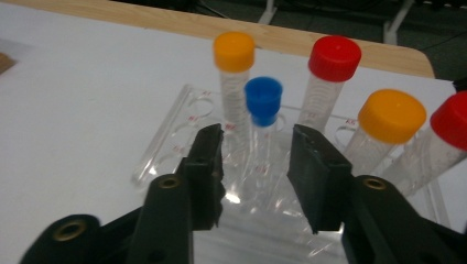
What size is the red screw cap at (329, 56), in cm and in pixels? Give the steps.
Actual size ≈ 2.0 cm
Edges: (312, 49), (356, 67)
Size in the image = sqrt((356 - 312)^2 + (67 - 49)^2) = 48 px
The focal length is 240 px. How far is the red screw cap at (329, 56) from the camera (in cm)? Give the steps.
Distance = focal length * actual size / size in the image = 240 * 2.0 / 48 = 10.0 cm
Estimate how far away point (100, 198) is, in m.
0.194
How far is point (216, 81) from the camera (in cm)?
27.9
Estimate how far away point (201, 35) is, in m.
0.373
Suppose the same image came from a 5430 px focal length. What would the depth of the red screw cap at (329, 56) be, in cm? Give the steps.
Distance = focal length * actual size / size in the image = 5430 * 2.0 / 48 = 226.2 cm
